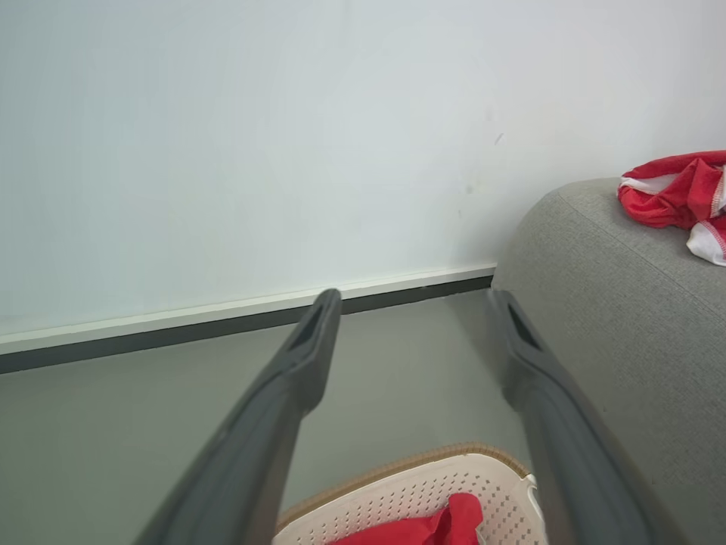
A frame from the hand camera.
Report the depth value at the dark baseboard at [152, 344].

Around 0.639 m

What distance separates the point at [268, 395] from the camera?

Around 0.079 m

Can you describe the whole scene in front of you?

Two grey gripper fingers reach over a grey floor towards a plain white wall with a dark strip along its base. A perforated, light-coloured basket holding red fabric sits at the bottom of the view. On the right is a grey upholstered piece of furniture with red and white cloth on it.

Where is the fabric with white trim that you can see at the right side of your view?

It is lying on top of the grey upholstered furniture.

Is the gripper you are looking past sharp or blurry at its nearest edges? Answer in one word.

Blurry

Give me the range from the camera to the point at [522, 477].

Around 0.365 m

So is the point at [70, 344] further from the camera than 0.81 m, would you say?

No

